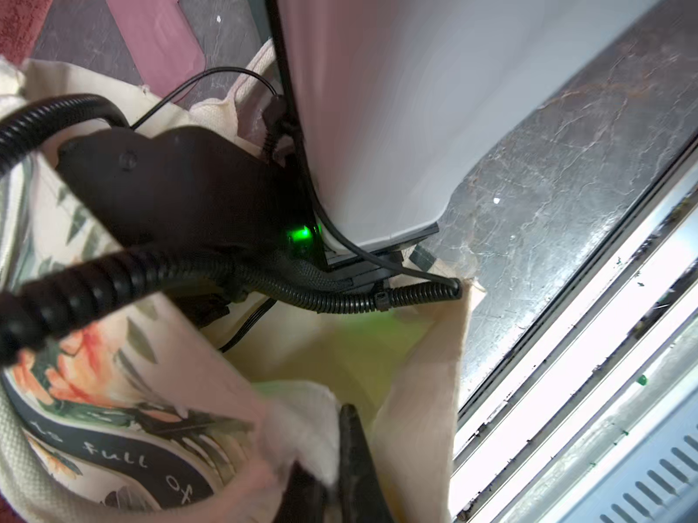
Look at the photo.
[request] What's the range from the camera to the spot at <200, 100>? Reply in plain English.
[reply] About 32.5 cm from the camera.
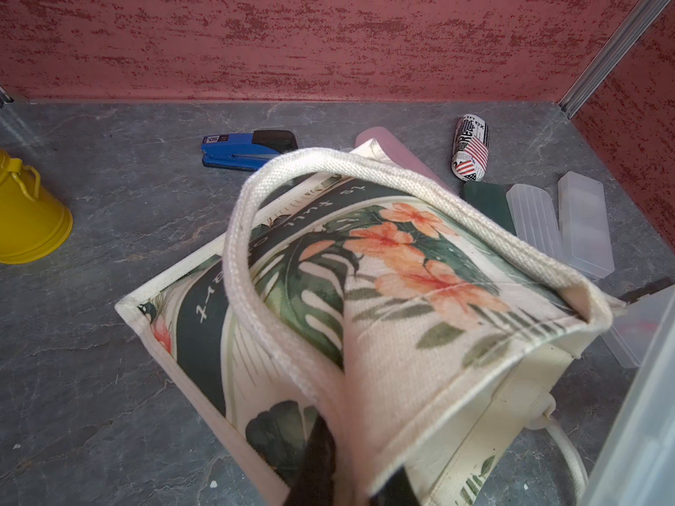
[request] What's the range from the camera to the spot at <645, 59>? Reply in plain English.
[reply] About 55.9 cm from the camera.
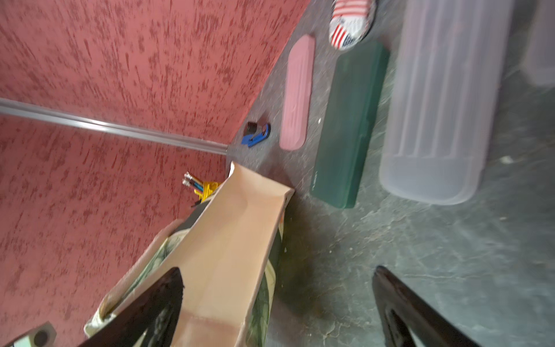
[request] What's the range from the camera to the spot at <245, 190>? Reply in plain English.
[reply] About 37.0 cm from the camera.
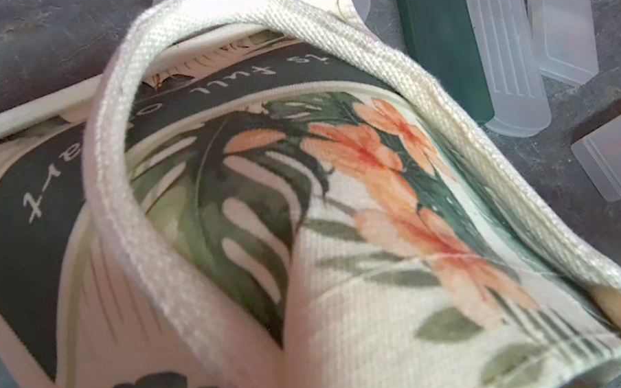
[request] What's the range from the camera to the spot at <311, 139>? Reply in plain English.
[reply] About 13.0 cm from the camera.
